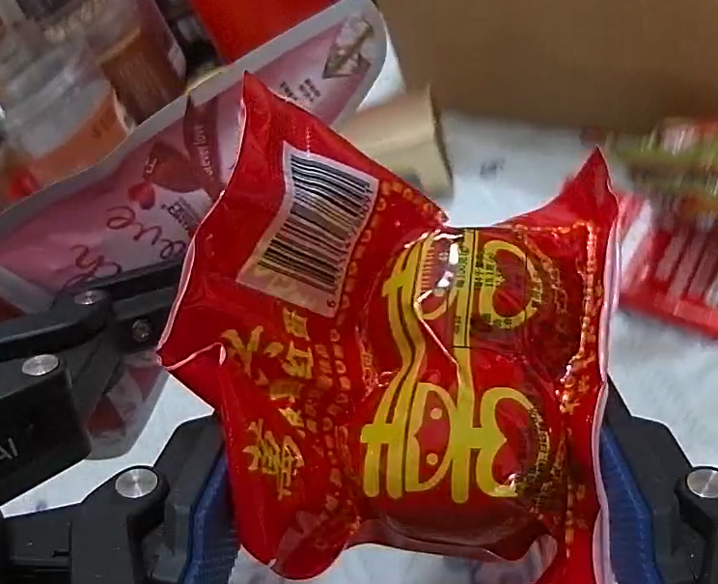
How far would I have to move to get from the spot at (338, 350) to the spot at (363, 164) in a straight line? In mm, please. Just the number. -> 34
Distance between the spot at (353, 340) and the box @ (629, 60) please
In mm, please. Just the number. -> 193
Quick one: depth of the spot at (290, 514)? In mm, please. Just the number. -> 92
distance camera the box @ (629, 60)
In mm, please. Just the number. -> 219
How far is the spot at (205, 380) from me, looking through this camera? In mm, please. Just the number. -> 94
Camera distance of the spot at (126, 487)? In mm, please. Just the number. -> 80
